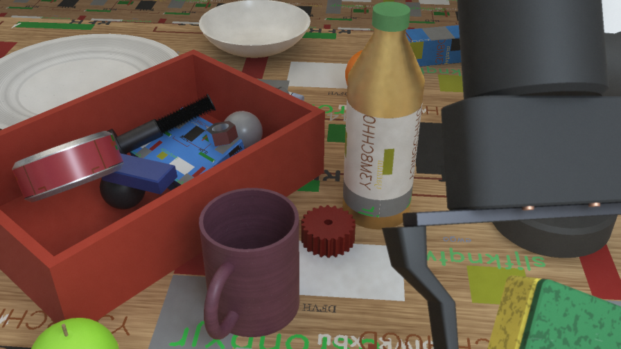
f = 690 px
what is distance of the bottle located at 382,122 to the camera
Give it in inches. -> 22.7
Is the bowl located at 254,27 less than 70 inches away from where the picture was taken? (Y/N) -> Y.
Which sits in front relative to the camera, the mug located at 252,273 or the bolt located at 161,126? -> mug
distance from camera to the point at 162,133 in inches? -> 27.3
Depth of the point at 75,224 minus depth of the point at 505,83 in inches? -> 14.0
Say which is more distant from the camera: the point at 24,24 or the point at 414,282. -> point at 24,24
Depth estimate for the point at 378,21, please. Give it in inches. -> 21.5
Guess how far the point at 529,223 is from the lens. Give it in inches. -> 23.8
